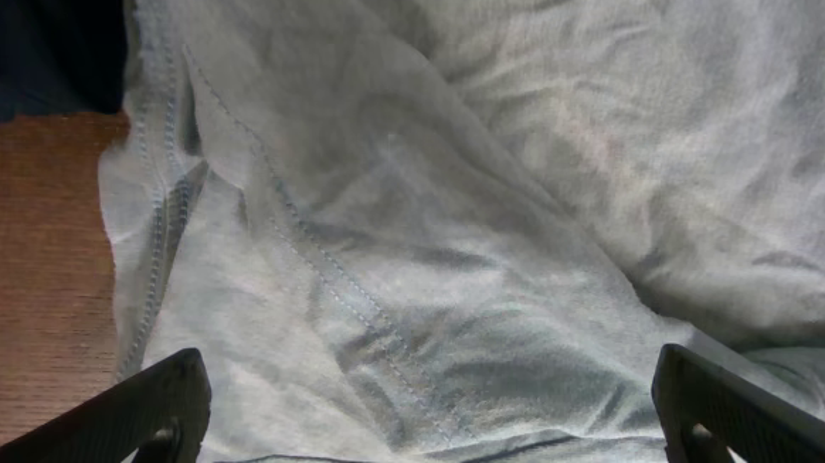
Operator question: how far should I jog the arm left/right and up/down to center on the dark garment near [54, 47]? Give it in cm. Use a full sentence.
Depth aside, aligning with the dark garment near [54, 47] needs a move of 8.4 cm to the left and 6.0 cm up.

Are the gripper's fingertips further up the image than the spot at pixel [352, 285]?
No.

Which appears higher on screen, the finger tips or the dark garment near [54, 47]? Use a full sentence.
In the image, the dark garment near [54, 47] appears higher than the finger tips.

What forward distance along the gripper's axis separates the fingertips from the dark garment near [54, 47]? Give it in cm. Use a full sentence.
The fingertips would draw even with the dark garment near [54, 47] after a forward move of 3.6 cm.

